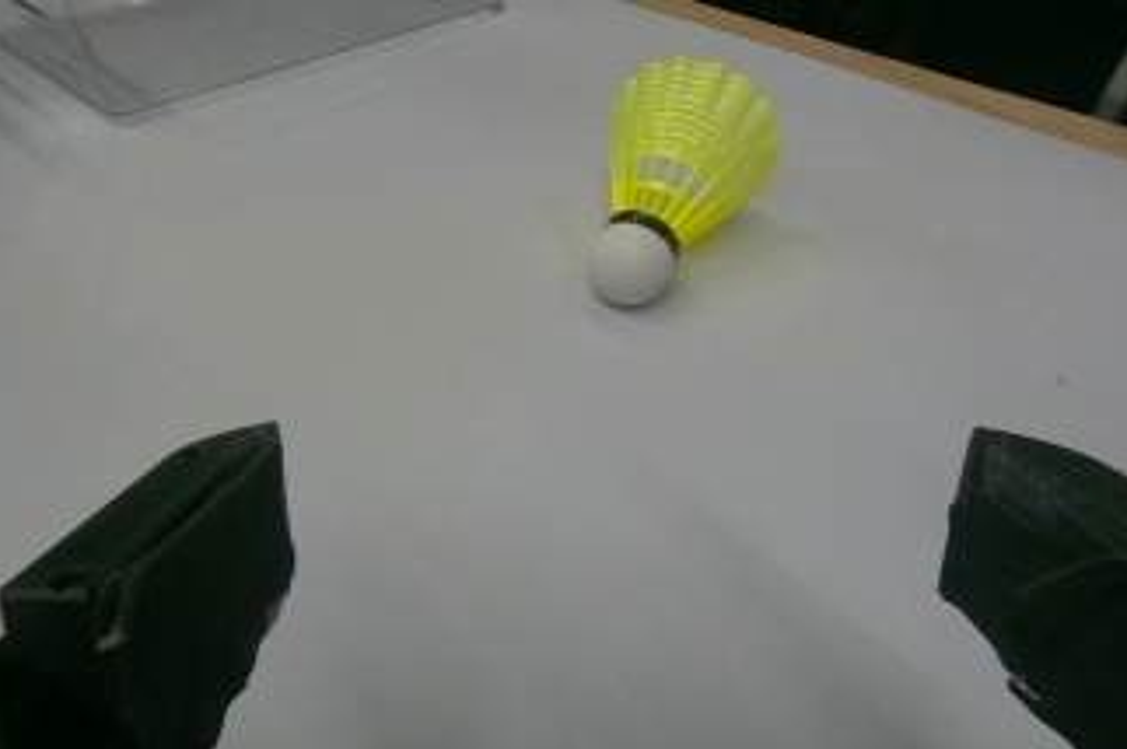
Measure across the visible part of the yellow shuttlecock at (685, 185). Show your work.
True size ≈ 4.9 cm
Edges: (615, 176), (753, 195)
Size in the image = √((753 - 615)² + (195 - 176)²) = 139 px
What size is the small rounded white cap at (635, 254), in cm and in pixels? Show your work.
True size ≈ 2.6 cm
Edges: (612, 303), (649, 228)
Size in the image = √((649 - 612)² + (303 - 228)²) = 84 px
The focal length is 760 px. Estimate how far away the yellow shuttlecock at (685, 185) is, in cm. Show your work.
Depth = focal length × true size / size in the image = 760 × 4.9 / 139 = 26.8 cm
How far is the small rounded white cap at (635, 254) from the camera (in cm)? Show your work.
Depth = focal length × true size / size in the image = 760 × 2.6 / 84 = 23.5 cm
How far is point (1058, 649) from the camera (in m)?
0.073
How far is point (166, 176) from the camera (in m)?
0.313
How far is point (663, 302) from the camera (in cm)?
25.8
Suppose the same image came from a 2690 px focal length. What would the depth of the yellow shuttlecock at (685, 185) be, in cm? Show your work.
Depth = focal length × true size / size in the image = 2690 × 4.9 / 139 = 94.8 cm
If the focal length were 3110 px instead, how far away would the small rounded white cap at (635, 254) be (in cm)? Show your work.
Depth = focal length × true size / size in the image = 3110 × 2.6 / 84 = 96.3 cm
